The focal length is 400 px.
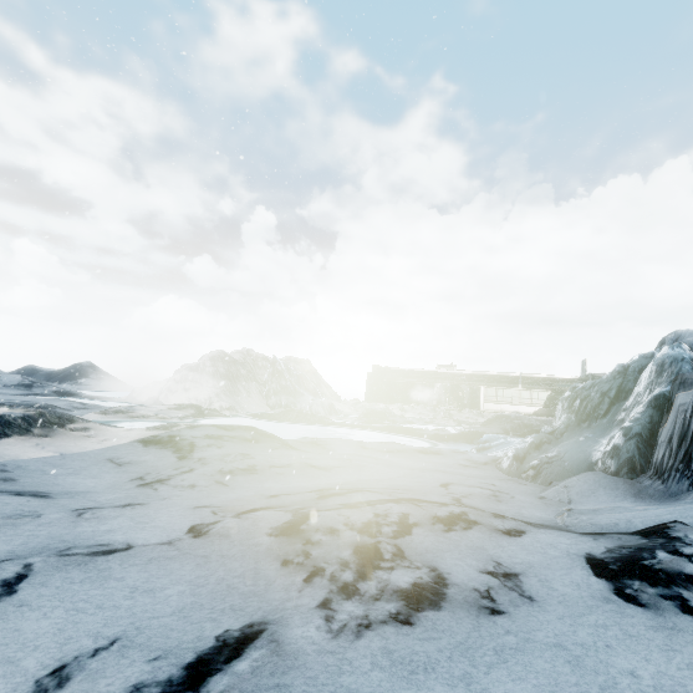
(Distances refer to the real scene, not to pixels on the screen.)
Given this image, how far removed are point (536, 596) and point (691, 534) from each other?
299 cm

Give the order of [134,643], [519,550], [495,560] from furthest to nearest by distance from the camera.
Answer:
1. [519,550]
2. [495,560]
3. [134,643]

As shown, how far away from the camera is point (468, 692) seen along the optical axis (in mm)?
2744

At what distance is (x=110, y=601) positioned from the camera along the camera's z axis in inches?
151

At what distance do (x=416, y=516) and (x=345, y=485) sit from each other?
3.87 metres

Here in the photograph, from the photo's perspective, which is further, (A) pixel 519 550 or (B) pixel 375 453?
(B) pixel 375 453

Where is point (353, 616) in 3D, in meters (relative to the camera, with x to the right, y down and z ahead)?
(0.07, 2.42, 3.47)

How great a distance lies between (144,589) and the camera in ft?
13.4

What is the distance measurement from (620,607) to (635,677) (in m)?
1.04

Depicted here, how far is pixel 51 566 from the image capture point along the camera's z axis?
171 inches

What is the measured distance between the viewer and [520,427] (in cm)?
2677

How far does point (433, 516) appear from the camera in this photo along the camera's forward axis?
5.68 metres

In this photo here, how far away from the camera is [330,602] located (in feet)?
12.0

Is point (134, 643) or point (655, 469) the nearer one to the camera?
point (134, 643)

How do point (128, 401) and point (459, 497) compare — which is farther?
point (128, 401)

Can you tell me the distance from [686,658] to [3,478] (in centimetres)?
1073

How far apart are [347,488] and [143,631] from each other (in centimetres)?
574

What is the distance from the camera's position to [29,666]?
9.71 ft

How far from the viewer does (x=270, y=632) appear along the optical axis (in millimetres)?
3276

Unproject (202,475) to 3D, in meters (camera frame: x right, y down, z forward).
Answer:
(-3.21, 2.95, 9.01)

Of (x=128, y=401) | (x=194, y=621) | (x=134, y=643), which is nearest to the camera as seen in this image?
(x=134, y=643)

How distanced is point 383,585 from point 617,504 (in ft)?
21.5

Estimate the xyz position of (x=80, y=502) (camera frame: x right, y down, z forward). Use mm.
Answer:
(-4445, 2646, 6829)
